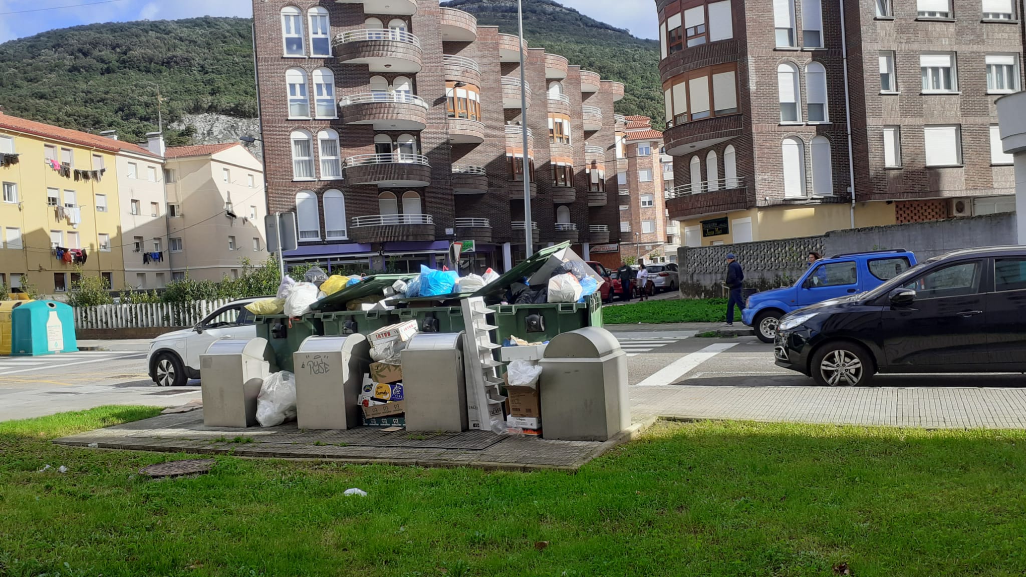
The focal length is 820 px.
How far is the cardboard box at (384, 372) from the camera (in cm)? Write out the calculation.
Endpoints: (369, 371), (402, 375)
Actual size: about 32.6 cm
Size in the image = sqrt((402 - 369)^2 + (375 - 371)^2) = 33 px
Distance = focal length * actual size / size in the image = 820 * 32.6 / 33 = 810.1 cm
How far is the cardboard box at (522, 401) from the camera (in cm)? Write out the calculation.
Endpoints: (506, 401), (540, 401)
Actual size: about 30.5 cm
Size in the image = 540 - 506 = 34 px
Distance = focal length * actual size / size in the image = 820 * 30.5 / 34 = 735.6 cm
